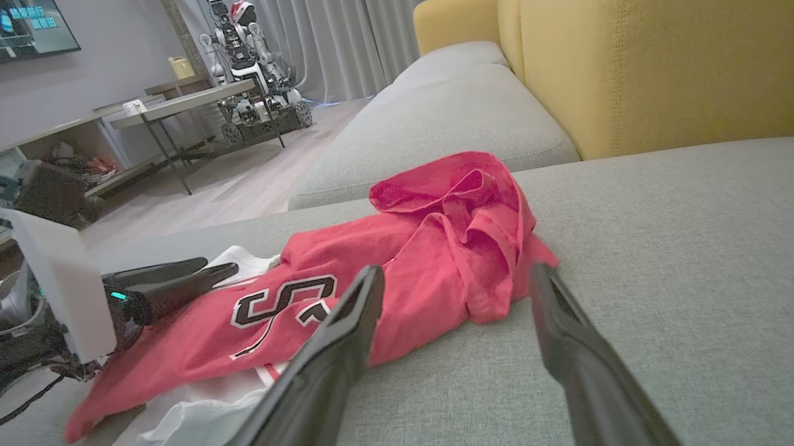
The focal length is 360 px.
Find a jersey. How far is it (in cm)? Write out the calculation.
Position in the image: (428, 259)
Edge pixels: (95, 382), (532, 215)
Span in the image = √((532 - 95)² + (382 - 215)²) = 468 px
Real span ≈ 30.6 cm
Depth = focal length · real span / span in the image = 360 · 30.6 / 468 = 23.5 cm
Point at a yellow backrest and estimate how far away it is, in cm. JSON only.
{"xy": [640, 44], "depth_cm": 47.5}
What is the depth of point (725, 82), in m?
0.483
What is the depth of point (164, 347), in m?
0.217
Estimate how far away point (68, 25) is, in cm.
204.7
